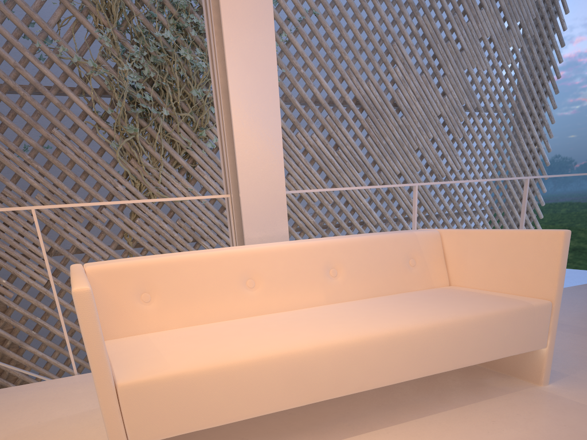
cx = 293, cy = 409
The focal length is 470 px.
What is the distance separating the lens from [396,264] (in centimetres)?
125

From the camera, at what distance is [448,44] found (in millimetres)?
3404

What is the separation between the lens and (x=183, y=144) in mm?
2720

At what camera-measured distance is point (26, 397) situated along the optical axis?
1.31m

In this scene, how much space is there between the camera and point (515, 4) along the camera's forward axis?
360 cm

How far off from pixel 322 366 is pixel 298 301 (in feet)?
1.17

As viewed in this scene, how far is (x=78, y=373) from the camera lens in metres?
2.81

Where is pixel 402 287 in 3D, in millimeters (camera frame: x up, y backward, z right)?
(325, -1260, 292)

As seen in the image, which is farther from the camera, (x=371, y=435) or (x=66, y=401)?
(x=66, y=401)

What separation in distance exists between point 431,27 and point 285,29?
1189 mm

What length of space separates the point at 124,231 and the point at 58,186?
391 mm

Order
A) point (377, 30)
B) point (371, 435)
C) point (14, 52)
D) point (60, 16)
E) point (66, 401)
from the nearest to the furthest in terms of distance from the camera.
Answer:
point (371, 435)
point (66, 401)
point (60, 16)
point (377, 30)
point (14, 52)

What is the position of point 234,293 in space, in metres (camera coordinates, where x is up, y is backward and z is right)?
(0.27, -1.09, -0.14)

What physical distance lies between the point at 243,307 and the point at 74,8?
7.50 feet

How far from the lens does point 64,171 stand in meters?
2.47

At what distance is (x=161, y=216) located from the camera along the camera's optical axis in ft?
9.12

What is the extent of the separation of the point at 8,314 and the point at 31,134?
1.84 meters

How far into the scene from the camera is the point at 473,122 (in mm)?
3820

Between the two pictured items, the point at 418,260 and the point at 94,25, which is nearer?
the point at 418,260

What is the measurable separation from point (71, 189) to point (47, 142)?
4.81 feet

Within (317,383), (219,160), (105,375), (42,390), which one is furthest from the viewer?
(219,160)

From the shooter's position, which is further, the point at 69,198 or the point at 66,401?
the point at 69,198

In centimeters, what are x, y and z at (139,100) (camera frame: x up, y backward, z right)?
(165, -252, -82)
